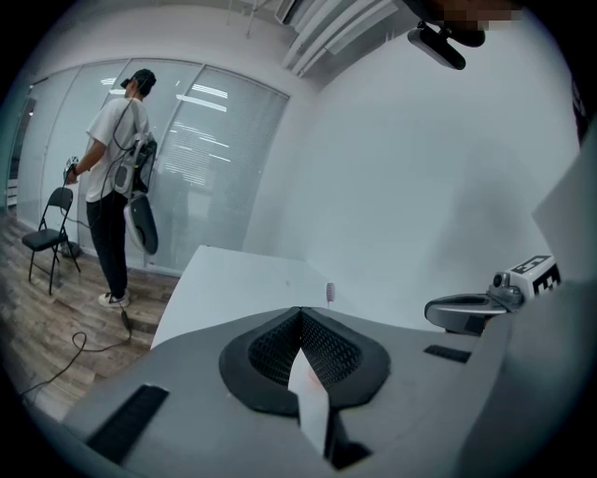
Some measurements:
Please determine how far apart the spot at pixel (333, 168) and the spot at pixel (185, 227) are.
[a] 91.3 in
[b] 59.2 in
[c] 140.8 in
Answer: b
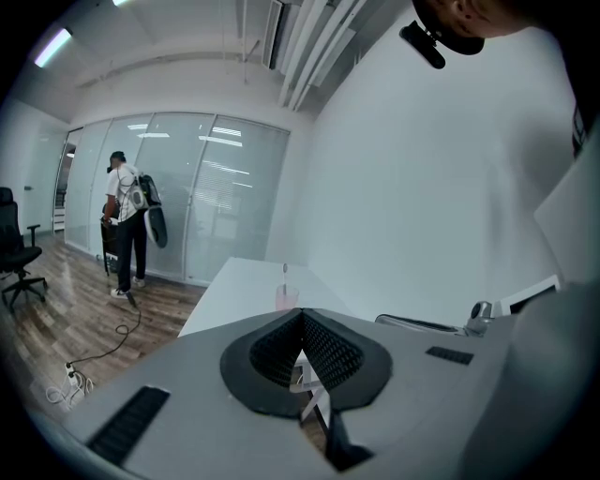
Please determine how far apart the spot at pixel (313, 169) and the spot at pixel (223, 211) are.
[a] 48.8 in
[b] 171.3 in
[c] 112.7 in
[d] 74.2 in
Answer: a
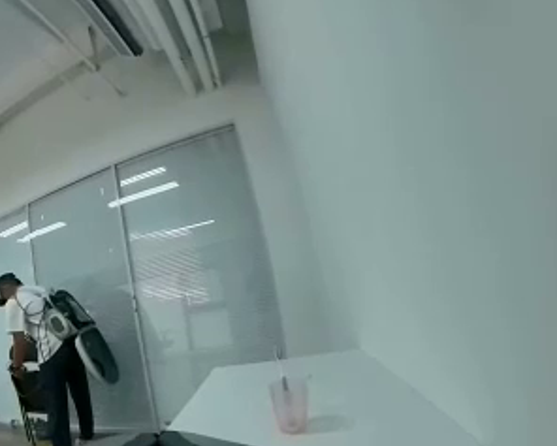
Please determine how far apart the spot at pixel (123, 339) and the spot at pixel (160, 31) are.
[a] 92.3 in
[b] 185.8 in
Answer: a
